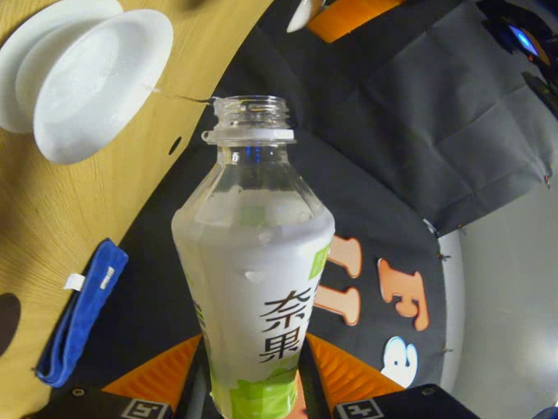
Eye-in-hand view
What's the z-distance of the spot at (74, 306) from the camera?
28.4 centimeters

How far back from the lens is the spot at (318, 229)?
7.9 centimeters

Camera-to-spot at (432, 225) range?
132.5 centimeters

